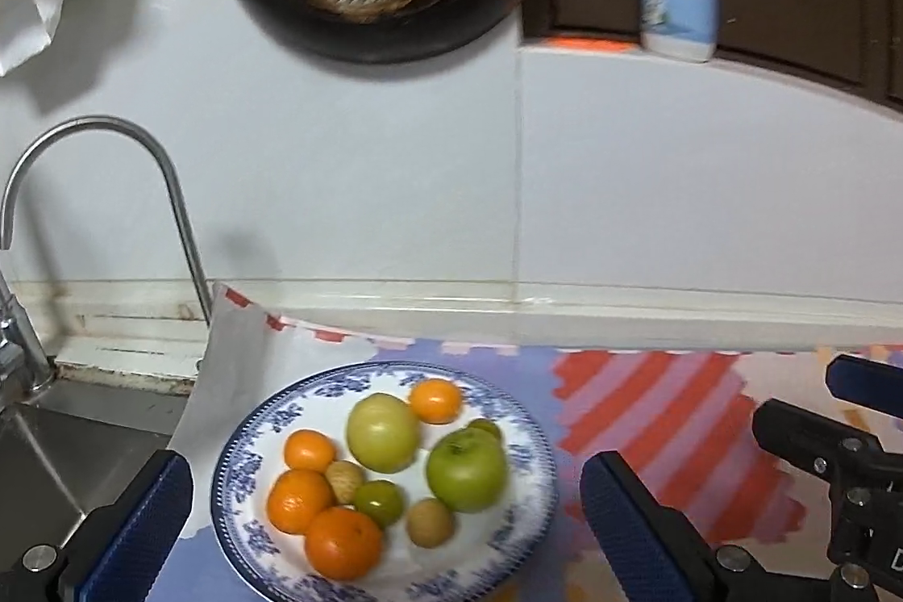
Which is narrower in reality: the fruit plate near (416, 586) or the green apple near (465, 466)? the green apple
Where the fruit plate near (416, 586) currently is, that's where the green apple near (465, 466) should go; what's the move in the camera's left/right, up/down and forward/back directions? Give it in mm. left 27 millimetres, then down 60 millimetres, then back 27 millimetres
